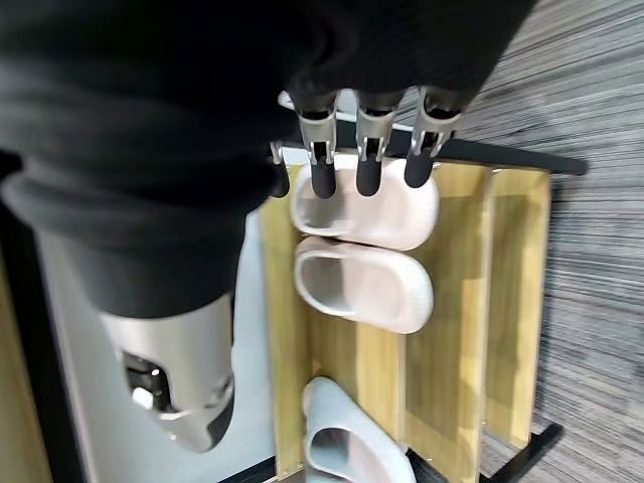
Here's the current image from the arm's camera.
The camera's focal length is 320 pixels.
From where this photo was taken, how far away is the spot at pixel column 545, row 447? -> approximately 0.572 m
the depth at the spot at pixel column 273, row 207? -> approximately 0.478 m
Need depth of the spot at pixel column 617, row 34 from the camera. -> approximately 0.488 m
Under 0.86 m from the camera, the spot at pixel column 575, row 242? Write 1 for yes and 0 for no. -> 1
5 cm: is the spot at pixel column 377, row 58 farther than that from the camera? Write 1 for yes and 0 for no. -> 1
